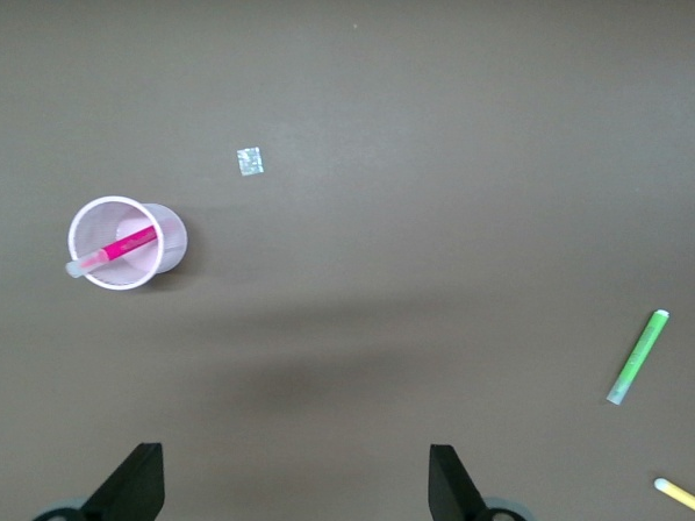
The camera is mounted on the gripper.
Say how far the tool tip is from the pink marker seen at x=138, y=238. I need it in centimetres. approximately 37.1cm
how much distance between gripper fingers and the small white scrap seen at x=249, y=157
I need it in centimetres. approximately 41.3cm
